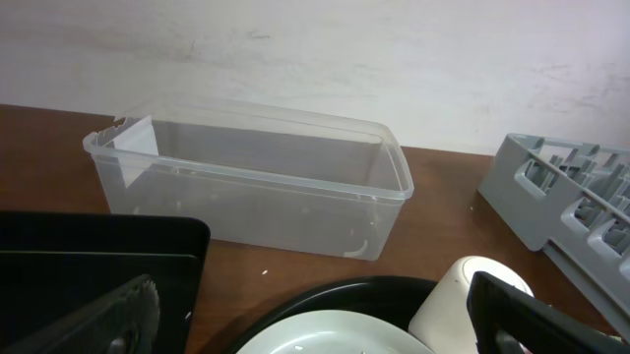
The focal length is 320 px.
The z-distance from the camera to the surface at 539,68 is 55.6 cm.
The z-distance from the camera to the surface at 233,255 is 33.0 cm.
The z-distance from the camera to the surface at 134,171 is 29.9 cm.
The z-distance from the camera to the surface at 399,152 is 37.3 cm.
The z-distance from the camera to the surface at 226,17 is 49.0 cm.
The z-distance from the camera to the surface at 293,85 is 55.2 cm.
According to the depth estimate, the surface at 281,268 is 32.3 cm from the camera.
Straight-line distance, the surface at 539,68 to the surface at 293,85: 43.3 cm.
